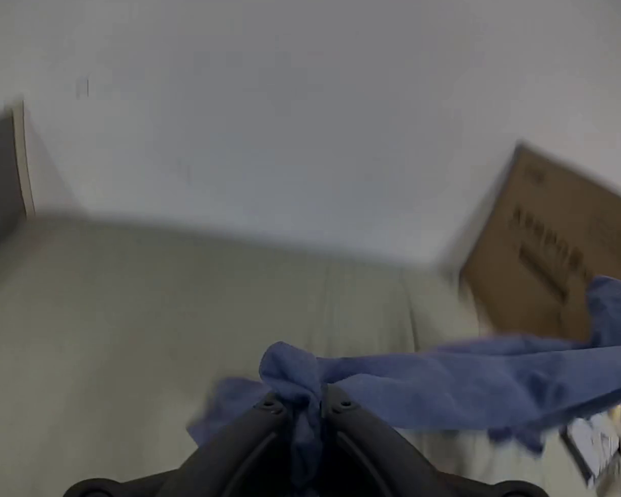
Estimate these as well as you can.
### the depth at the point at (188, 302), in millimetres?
~496 mm.

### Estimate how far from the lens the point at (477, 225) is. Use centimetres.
~85.9 cm.

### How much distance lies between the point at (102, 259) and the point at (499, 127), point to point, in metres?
~1.089 m.

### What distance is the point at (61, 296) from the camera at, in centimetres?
~40.8 cm.

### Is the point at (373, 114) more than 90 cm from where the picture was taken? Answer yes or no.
No.

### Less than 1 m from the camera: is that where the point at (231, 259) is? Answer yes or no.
Yes.

